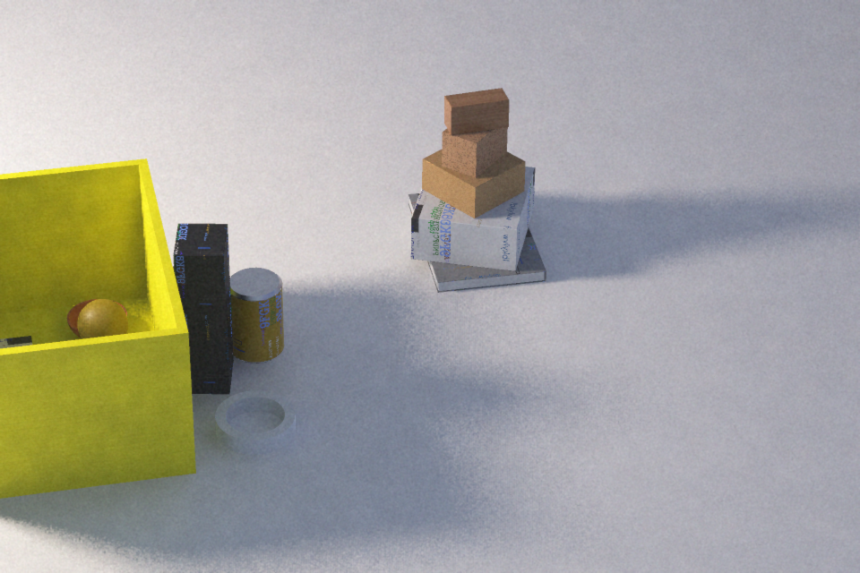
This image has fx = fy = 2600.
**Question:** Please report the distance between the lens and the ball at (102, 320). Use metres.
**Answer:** 3.40

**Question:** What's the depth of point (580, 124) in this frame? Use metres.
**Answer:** 3.96

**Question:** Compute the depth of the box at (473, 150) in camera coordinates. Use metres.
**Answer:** 3.55

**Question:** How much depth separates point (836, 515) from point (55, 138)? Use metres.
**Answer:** 0.70

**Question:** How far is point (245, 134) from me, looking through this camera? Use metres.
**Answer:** 3.93

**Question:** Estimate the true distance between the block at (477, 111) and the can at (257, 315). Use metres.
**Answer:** 0.43

